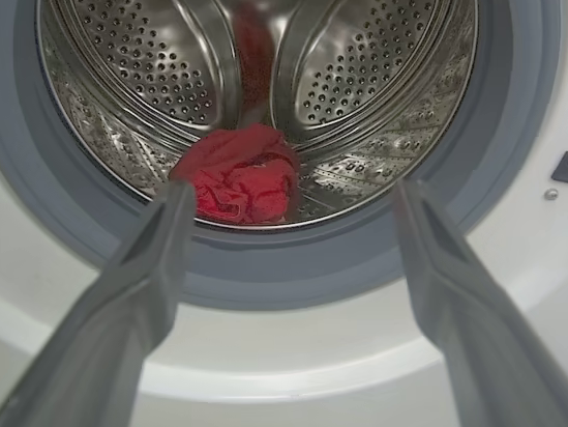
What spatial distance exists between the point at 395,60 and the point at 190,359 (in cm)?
48.8

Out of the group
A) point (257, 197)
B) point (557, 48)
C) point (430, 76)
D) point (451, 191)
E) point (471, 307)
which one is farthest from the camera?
point (430, 76)

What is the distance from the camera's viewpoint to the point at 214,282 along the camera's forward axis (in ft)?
1.245

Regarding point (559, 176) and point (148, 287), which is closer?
point (148, 287)

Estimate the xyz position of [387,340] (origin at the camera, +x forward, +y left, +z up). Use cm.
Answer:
(42.0, -8.3, -10.1)

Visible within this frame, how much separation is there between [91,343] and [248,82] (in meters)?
0.642

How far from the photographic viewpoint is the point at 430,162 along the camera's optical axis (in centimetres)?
39.5

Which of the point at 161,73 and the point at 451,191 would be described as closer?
the point at 451,191

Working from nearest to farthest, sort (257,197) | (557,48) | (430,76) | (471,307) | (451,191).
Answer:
(471,307) → (557,48) → (451,191) → (257,197) → (430,76)

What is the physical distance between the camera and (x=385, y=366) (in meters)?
0.422

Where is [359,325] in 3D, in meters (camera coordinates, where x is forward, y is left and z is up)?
(0.413, -0.059, -0.088)

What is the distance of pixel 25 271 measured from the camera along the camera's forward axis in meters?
0.364

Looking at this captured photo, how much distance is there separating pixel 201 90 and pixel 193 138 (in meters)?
0.071

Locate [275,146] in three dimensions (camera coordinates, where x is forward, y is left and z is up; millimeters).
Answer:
(611, 11, 81)

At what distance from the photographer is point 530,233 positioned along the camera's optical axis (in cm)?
36.4

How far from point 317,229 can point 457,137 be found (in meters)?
0.142

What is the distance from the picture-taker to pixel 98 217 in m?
0.353

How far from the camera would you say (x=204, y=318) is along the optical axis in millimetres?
398

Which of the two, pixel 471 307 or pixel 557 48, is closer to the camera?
pixel 471 307

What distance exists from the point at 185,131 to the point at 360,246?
41.5 cm

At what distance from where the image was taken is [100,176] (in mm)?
410

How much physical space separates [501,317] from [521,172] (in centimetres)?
29.6

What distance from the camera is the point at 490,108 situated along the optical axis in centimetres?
32.2
